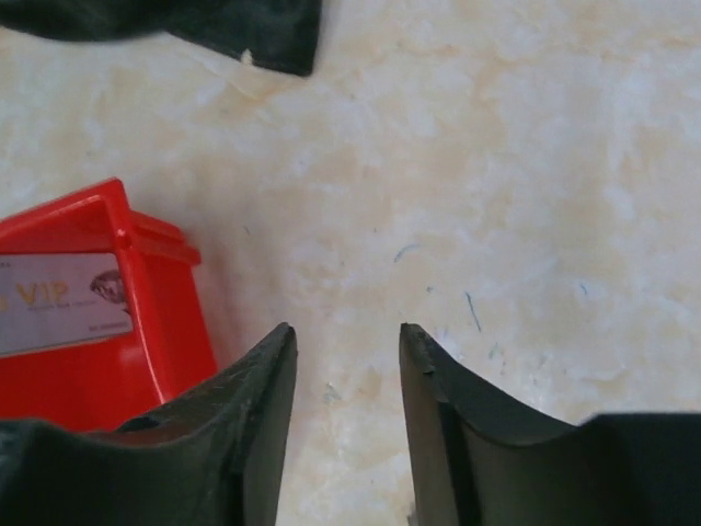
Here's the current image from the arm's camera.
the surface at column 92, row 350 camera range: 31 cm
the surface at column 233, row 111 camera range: 32 cm
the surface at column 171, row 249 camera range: 27 cm
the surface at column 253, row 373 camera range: 10 cm
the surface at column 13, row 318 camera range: 26 cm
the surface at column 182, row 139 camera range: 32 cm
